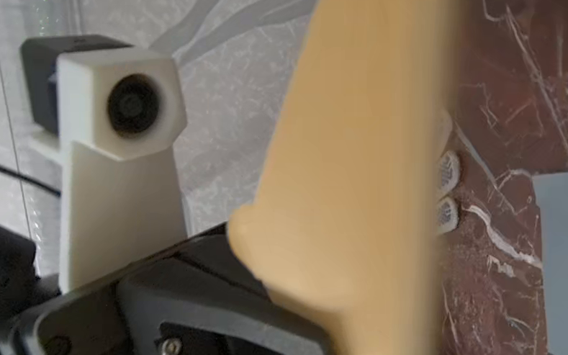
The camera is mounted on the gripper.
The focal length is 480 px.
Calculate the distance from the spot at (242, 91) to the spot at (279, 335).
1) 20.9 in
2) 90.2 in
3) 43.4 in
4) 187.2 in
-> 1
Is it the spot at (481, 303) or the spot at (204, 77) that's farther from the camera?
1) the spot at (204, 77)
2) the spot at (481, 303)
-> 1
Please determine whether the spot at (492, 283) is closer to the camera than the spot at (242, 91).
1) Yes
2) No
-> 1
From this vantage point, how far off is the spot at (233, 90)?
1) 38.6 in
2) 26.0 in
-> 2
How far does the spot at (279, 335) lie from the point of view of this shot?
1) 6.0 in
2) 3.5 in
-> 1
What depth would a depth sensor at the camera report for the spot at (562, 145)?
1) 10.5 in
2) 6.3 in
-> 1
